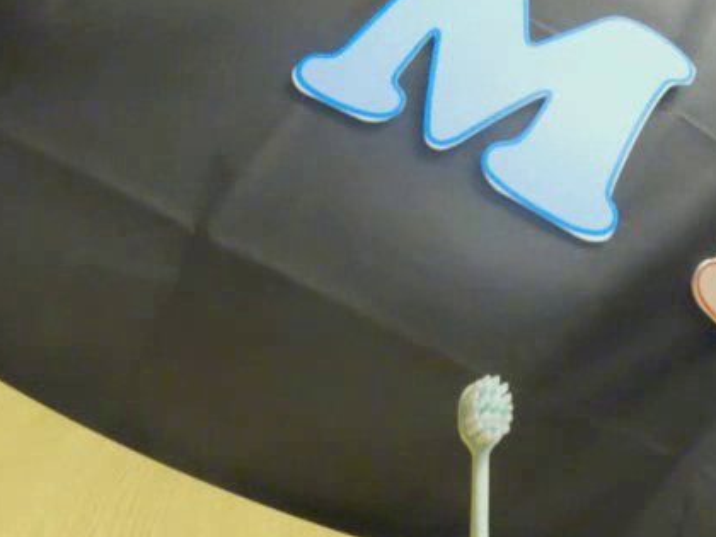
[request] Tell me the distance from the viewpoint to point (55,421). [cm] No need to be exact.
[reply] approximately 41 cm
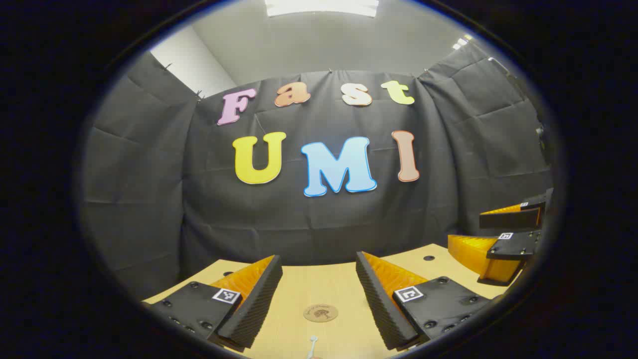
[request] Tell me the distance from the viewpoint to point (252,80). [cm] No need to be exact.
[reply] approximately 204 cm
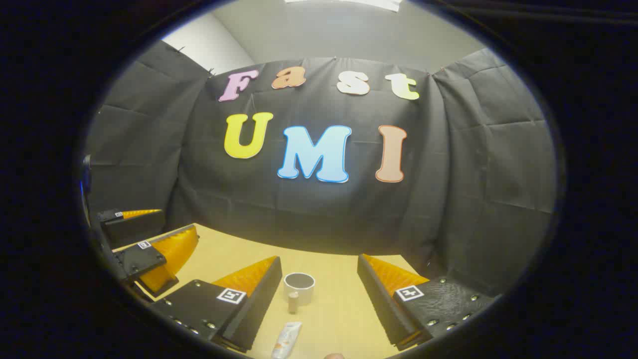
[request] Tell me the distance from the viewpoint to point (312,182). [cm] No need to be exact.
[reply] approximately 79 cm
